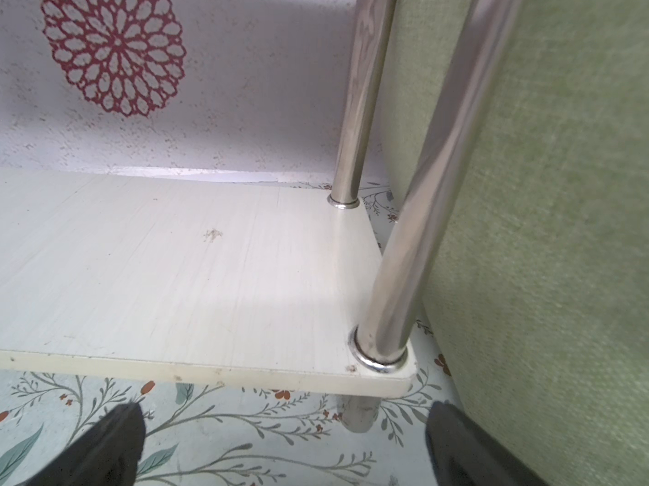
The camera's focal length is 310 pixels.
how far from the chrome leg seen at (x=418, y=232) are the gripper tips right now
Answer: 8.0 cm in a straight line.
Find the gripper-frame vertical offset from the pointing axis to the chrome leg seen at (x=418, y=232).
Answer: The TCP, moving up or down in gripper coordinates to center on the chrome leg seen at (x=418, y=232), needs to go 4.0 cm up.
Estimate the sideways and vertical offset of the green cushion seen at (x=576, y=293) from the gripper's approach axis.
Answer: The gripper should go 9.4 cm to the right and 3.2 cm up.
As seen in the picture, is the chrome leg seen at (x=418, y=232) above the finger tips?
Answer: Yes.
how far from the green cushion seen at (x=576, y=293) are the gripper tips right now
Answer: 10.1 cm in a straight line.
